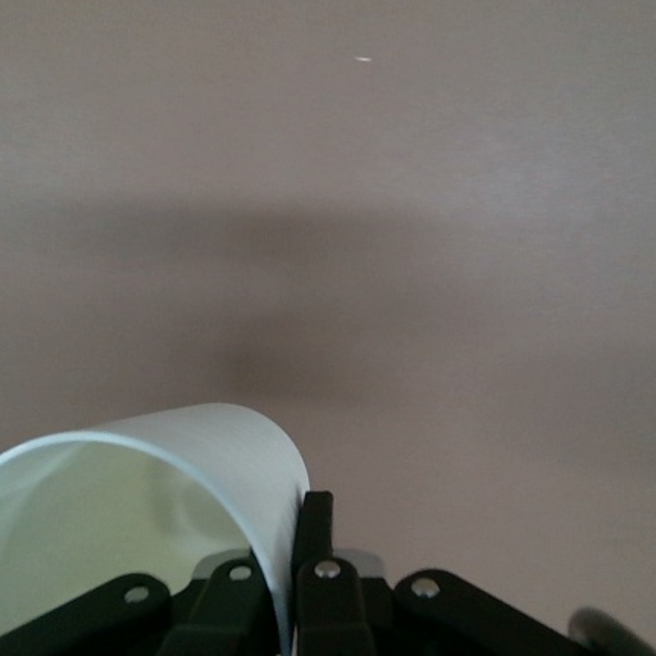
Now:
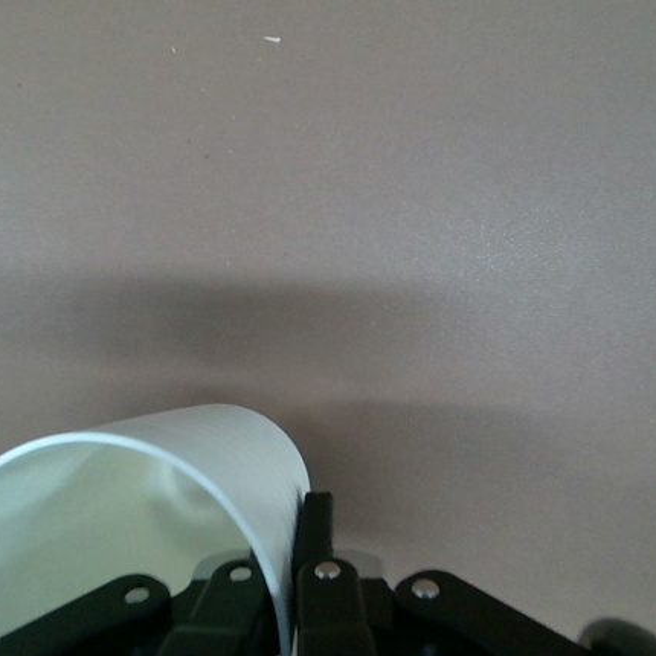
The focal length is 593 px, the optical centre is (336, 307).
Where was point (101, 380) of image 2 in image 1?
[252, 302]
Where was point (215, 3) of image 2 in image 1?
[325, 35]
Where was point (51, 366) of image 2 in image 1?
[217, 293]
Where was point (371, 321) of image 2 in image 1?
[437, 258]
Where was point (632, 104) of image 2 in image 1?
[621, 104]
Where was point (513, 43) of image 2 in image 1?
[538, 61]
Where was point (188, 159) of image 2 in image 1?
[308, 148]
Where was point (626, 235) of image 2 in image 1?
[613, 197]
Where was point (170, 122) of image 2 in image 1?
[295, 122]
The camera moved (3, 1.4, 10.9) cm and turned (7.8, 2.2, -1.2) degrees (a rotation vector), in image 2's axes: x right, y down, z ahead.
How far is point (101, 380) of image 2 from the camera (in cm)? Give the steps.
Match in image 1: (252, 302)
Lens distortion: small
Without the rotation = (252, 302) rotated by (-7.8, -2.2, 1.2) degrees = (227, 381)
Parallax in x = 227 − 101 = 126 px
Pixels from centre = 227 − 336 = -109 px
Depth = (focal length × move right − pixels from centre × move ahead) / parallax = (593 × 3 − (-109) × 10.9) / 126 = (1779 − (-1188.1)) / 126 = 2967.1 / 126 = 23.5 cm
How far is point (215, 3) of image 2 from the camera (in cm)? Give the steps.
Match in image 1: (325, 35)
Lens distortion: small
Without the rotation = (325, 35) rotated by (-7.8, -2.2, 1.2) degrees = (308, 127)
Parallax in y = 127 − 3 = 124 px
Pixels from centre = 127 − 307 = -180 px
Depth = (focal length × move down − pixels from centre × move ahead) / parallax = (593 × 1.4 − (-180) × 10.9) / 124 = (830.2 − (-1962)) / 124 = 2792.2 / 124 = 22.5 cm
